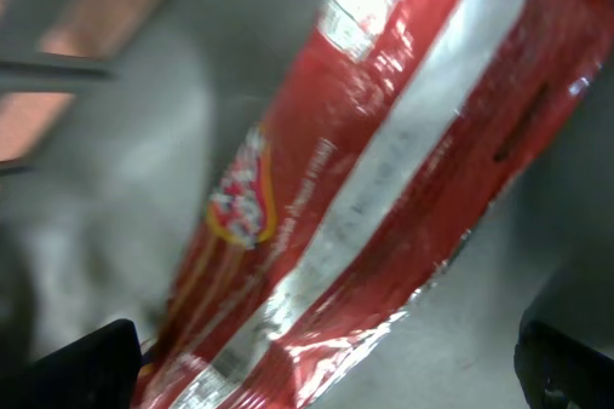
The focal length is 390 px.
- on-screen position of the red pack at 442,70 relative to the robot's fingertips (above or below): Above
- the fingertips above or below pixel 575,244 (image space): Below
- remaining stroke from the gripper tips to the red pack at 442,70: 1 cm
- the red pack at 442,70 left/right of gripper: Right
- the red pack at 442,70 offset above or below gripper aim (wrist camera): Up 6 cm
